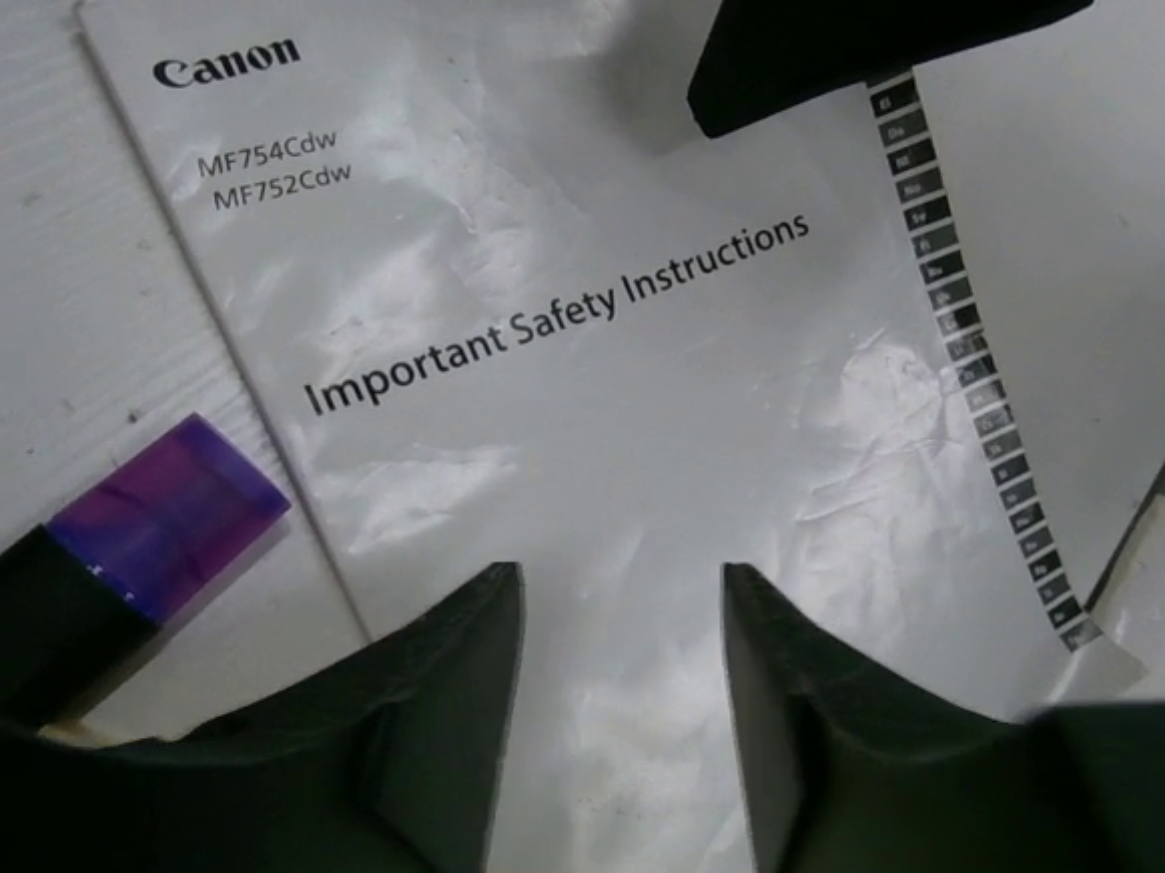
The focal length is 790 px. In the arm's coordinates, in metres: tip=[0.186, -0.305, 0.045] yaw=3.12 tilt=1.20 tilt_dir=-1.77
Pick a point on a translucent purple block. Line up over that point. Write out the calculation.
Translucent purple block: at (169, 512)
Going straight down, the gripper lands at: (552, 603)
Offset right in the image ~ -0.078 m
Offset up in the image ~ 0.010 m
Image right, in the arm's axes = (cos(yaw), sin(yaw)) = (cos(3.12), sin(3.12)) = (-1.000, 0.022)
Image up, in the arm's axes = (-sin(yaw), cos(yaw)) = (-0.022, -1.000)
Move = offset right * image right + offset up * image up = -0.078 * (-1.000, 0.022) + 0.010 * (-0.022, -1.000) = (0.078, -0.012) m
Target = tip + move = (0.186, -0.305) + (0.078, -0.012) = (0.264, -0.317) m
Length of the move = sqrt(0.078**2 + (-0.012)**2) = 0.079 m
Lined up to begin with (within 0.02 m)? 0.079 >= 0.02, so no
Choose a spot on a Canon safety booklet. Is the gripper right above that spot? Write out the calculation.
Canon safety booklet: at (600, 402)
Going straight down, the gripper lands at: (552, 603)
Offset right in the image ~ 0.011 m
Offset up in the image ~ 0.051 m
Image right, in the arm's axes = (cos(yaw), sin(yaw)) = (cos(3.12), sin(3.12)) = (-1.000, 0.022)
Image up, in the arm's axes = (-sin(yaw), cos(yaw)) = (-0.022, -1.000)
Move = offset right * image right + offset up * image up = 0.011 * (-1.000, 0.022) + 0.051 * (-0.022, -1.000) = (-0.012, -0.051) m
Target = tip + move = (0.186, -0.305) + (-0.012, -0.051) = (0.174, -0.356) m
Length of the move = sqrt((-0.012)**2 + (-0.051)**2) = 0.052 m
Lined up (within 0.02 m)? 0.052 >= 0.02, so no
